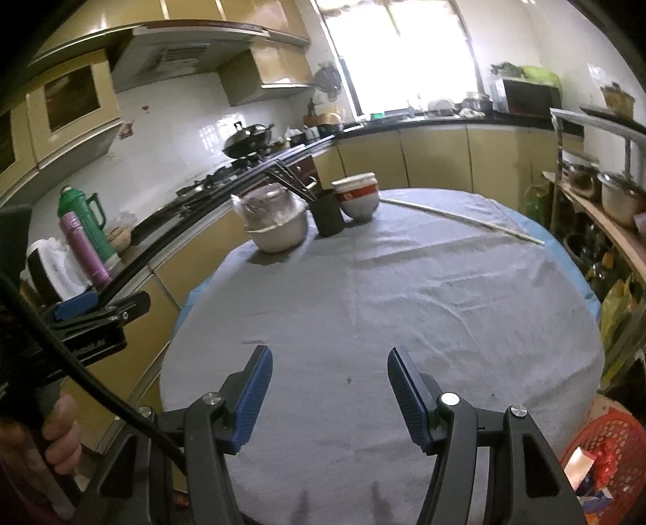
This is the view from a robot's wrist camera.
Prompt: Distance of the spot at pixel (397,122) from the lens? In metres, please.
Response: The spot at pixel (397,122) is at a depth of 1.267 m.

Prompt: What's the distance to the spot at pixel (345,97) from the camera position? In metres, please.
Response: Along the camera's viewing axis, the spot at pixel (345,97) is 1.663 m out.

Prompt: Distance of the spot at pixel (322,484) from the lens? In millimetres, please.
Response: The estimated depth of the spot at pixel (322,484) from the camera is 198 mm.

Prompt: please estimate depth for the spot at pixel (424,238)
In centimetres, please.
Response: Looking through the camera, the spot at pixel (424,238) is about 49.1 cm away.

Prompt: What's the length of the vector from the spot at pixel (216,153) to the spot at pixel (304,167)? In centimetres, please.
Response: Straight-line distance, the spot at pixel (216,153) to the spot at pixel (304,167): 64.0 cm.

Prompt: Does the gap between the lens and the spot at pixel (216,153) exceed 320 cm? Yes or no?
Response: no

